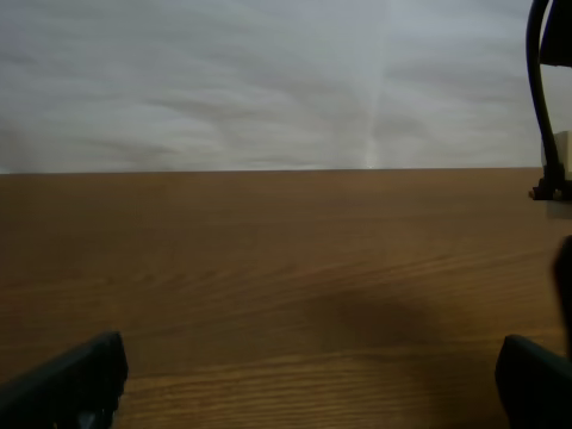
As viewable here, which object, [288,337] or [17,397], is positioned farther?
[288,337]

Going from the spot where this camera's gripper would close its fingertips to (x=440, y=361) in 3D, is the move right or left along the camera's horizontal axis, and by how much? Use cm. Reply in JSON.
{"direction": "right", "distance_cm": 12.4}

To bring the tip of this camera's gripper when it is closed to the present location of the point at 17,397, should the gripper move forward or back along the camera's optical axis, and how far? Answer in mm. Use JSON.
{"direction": "back", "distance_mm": 27}

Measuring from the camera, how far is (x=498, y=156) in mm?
711

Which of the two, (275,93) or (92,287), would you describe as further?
(275,93)

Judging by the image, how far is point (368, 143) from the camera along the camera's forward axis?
65.9 centimetres

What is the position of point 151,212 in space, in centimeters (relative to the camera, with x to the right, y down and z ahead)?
(-17.5, -0.2, 51.5)

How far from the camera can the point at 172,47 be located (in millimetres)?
543

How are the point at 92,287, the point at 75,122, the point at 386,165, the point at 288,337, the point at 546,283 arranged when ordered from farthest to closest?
the point at 386,165 → the point at 75,122 → the point at 546,283 → the point at 92,287 → the point at 288,337

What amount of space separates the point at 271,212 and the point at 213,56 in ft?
0.786

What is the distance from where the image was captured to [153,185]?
584mm

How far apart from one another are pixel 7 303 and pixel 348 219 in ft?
1.244

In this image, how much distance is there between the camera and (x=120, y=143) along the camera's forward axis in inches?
23.57

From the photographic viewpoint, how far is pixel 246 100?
59.4 cm

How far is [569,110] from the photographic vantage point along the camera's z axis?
2.247ft

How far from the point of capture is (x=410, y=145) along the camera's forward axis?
2.207 ft

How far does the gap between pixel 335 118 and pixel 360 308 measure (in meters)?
0.358

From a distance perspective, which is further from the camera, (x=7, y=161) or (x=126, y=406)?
(x=7, y=161)

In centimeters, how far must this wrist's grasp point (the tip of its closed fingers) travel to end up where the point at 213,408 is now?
21.2

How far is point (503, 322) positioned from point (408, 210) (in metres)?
0.224

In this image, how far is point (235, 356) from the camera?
0.314 meters

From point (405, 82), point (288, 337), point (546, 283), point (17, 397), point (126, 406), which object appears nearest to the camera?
point (17, 397)

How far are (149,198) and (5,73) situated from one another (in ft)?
0.803

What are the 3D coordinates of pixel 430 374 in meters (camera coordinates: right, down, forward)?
(0.117, 0.129, 0.303)

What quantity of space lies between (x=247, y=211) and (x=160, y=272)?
0.157 m

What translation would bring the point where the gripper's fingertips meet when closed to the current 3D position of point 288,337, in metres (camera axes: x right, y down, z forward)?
(-0.002, 0.071, 0.238)

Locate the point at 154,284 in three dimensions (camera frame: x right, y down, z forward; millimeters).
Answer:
(-130, 69, 389)
